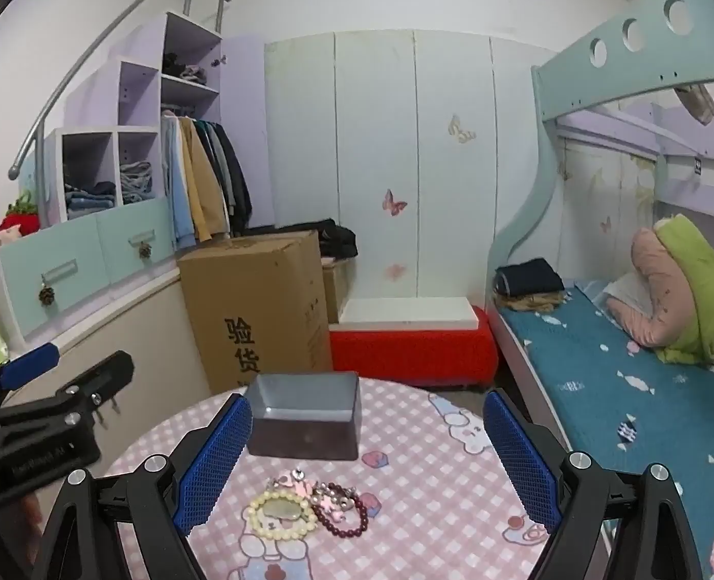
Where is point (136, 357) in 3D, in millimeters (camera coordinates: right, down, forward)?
(-694, 196, 802)

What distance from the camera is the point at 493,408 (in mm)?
99

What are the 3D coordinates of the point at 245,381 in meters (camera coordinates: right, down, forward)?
(-0.431, 0.348, 1.130)

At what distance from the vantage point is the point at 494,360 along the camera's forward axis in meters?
1.370

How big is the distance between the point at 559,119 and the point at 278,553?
1.886 m

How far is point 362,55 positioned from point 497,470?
5.720ft

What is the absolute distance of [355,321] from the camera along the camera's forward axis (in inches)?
57.09

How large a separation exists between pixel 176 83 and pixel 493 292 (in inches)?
72.36

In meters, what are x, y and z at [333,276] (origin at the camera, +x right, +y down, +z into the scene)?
(-0.102, -0.060, 1.385)

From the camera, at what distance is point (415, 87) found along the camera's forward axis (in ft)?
4.371

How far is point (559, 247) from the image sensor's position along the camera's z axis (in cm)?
147.5

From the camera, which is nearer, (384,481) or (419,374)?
(384,481)

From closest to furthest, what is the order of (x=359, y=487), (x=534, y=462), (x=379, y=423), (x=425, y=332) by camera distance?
1. (x=534, y=462)
2. (x=359, y=487)
3. (x=379, y=423)
4. (x=425, y=332)

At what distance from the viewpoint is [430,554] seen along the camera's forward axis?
212 mm

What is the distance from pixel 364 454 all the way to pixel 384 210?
137.5cm

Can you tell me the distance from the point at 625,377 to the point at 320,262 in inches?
49.08

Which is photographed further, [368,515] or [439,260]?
[439,260]

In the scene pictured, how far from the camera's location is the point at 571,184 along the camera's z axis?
53.10 inches

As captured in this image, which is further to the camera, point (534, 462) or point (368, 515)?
point (368, 515)

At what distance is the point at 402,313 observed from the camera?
1497 millimetres

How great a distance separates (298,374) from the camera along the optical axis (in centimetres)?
41.2

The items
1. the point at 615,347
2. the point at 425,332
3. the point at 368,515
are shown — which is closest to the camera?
the point at 368,515

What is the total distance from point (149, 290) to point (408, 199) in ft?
4.046
